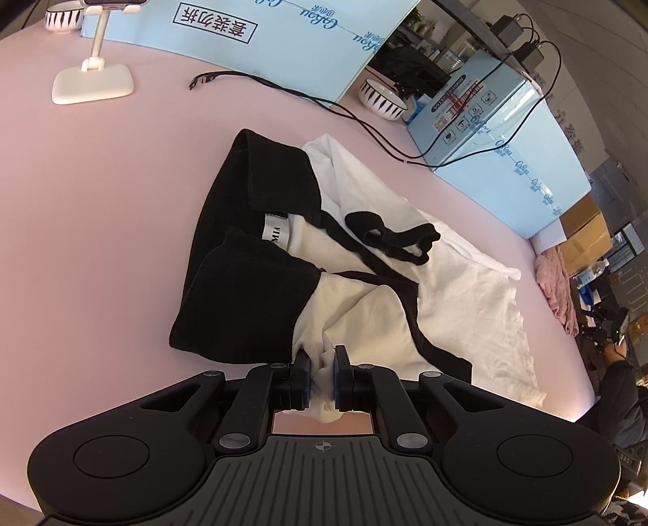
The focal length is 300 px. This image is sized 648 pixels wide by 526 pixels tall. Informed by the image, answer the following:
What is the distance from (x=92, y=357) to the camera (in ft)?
0.405

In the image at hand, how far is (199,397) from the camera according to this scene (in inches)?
3.05

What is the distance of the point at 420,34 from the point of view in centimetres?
261.0

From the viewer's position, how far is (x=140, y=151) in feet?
0.677

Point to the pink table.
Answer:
(101,202)

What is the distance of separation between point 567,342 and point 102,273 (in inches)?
34.19

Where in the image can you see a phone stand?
(93, 77)

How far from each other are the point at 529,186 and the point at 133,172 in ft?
2.425

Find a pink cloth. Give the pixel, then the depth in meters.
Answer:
[557,283], 0.635 meters

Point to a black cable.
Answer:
[324,105]

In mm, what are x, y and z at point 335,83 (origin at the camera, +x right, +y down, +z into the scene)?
(16, -303, 397)

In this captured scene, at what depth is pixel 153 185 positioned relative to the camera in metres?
0.199

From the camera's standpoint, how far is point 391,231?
11.16 inches

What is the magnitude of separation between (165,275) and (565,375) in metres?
0.708

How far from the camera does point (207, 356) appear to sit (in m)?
0.150

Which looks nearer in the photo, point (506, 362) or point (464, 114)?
point (506, 362)

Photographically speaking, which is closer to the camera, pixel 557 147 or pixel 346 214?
pixel 346 214

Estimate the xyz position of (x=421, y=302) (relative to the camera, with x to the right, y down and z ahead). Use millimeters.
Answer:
(93, 21, 280)

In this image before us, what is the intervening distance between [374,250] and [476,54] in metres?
0.544

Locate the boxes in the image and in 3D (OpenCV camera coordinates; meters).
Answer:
(453, 111), at (0.256, -0.333, 0.494)

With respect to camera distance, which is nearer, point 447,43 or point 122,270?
point 122,270

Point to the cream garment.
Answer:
[364,319]

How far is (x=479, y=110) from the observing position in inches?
17.20
